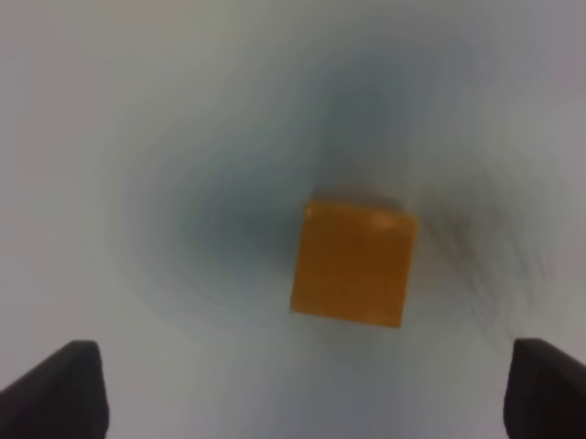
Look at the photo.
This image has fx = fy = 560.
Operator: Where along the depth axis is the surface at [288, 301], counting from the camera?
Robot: 26.7 centimetres from the camera.
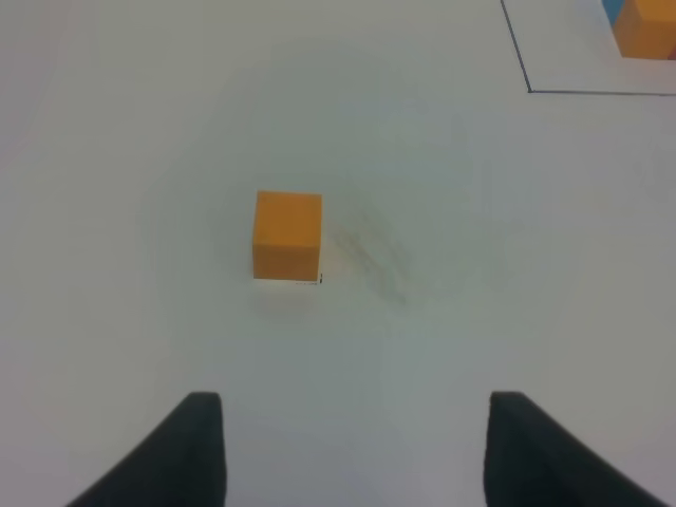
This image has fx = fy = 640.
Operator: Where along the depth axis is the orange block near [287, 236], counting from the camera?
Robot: 38.0 centimetres from the camera.
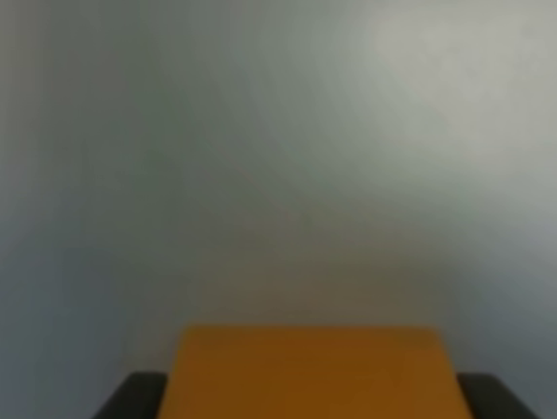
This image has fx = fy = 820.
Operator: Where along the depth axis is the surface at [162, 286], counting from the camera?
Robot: 14.4 centimetres from the camera.
